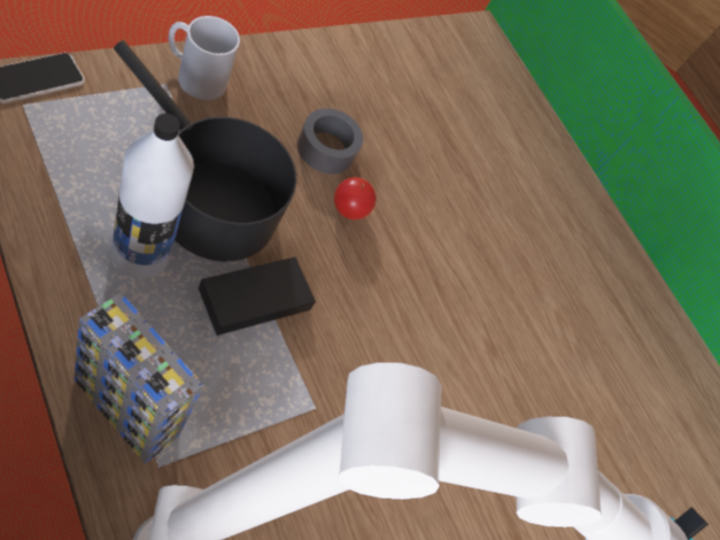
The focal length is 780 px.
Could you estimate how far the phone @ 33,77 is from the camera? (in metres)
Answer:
about 1.26m
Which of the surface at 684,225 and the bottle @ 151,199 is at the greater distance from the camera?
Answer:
the surface at 684,225
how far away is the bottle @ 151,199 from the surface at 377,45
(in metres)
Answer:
about 0.77m
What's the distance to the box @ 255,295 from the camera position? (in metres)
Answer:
about 1.18m
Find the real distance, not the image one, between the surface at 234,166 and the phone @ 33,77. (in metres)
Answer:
about 0.36m
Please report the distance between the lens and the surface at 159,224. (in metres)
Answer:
about 1.04m
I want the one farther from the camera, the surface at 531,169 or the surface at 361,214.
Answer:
the surface at 531,169
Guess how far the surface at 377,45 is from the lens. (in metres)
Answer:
about 1.60m
